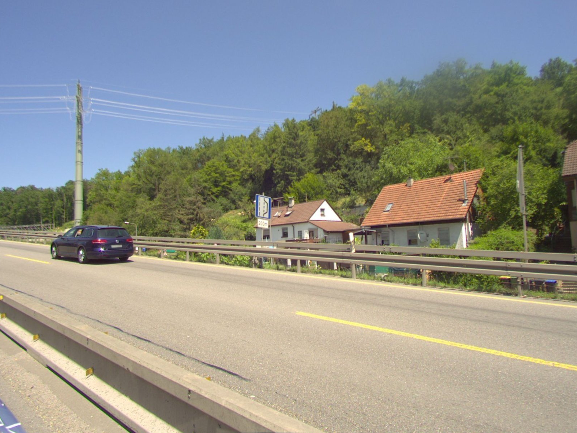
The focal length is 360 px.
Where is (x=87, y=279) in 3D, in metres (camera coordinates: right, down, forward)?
(-5.53, 1.67, 9.60)

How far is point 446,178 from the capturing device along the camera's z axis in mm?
35277

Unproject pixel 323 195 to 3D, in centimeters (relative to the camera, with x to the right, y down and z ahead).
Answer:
(574, -345, 5954)

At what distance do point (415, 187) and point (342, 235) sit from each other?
37.7 feet

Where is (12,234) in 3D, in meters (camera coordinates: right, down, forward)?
(-24.20, 1.52, 30.27)

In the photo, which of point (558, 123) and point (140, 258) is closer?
point (140, 258)

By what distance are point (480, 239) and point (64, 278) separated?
2727 centimetres

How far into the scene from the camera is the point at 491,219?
30.5 metres

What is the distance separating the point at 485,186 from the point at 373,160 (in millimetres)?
41401

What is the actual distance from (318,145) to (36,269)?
227 ft

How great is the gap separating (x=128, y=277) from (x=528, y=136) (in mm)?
47979

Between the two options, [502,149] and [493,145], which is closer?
[502,149]

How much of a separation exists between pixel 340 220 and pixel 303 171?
1976 centimetres

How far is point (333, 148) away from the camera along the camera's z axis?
3000 inches

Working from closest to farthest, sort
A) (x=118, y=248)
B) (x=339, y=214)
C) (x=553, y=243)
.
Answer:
1. (x=118, y=248)
2. (x=553, y=243)
3. (x=339, y=214)

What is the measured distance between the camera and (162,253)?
16645 millimetres

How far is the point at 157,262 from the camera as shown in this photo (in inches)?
559

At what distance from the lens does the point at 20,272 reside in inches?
427

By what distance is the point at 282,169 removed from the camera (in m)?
68.9

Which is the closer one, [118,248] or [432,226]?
[118,248]

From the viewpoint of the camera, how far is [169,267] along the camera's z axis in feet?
40.8

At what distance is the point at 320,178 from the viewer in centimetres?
7472

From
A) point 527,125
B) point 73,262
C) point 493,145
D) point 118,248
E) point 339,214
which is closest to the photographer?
point 118,248
